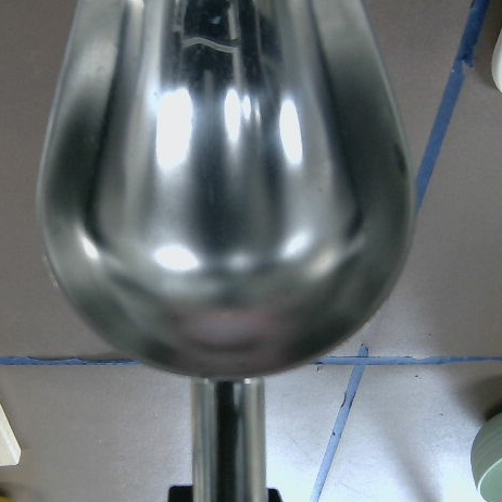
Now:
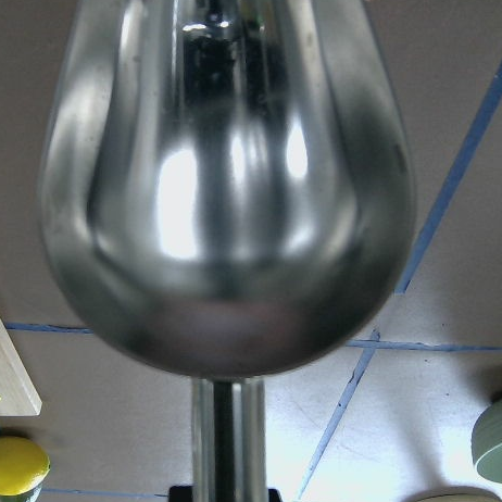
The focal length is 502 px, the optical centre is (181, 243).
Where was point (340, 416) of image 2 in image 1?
[335, 447]
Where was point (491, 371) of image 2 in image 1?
[482, 384]
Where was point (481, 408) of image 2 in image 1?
[476, 427]
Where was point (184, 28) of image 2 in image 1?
out of view
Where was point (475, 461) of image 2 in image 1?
[477, 485]
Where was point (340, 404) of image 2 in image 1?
[334, 433]
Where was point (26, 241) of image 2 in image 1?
[6, 261]
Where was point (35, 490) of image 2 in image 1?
out of view
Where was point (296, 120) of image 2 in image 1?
moved
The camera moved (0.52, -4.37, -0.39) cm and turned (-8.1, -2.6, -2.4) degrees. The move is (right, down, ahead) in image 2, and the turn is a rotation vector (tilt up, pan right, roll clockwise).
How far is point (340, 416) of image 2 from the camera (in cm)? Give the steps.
Match in image 1: (335, 447)
Lens distortion: small
Without the rotation = (335, 447) rotated by (8.1, 2.6, 2.4) degrees = (345, 377)
Disparity in y = 377 − 416 = -39 px
Pixels from centre = 377 − 243 = 134 px
Depth = (focal length × move down − pixels from centre × move ahead) / disparity = (502 × (-4.37) − 134 × (-0.39)) / (-39) = (-2193.74 − (-52.26)) / (-39) = -2141.48 / (-39) = 54.9 cm
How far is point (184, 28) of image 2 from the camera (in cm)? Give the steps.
Match in image 1: out of view, so can't triangulate
Depth ≈ 9.8 cm
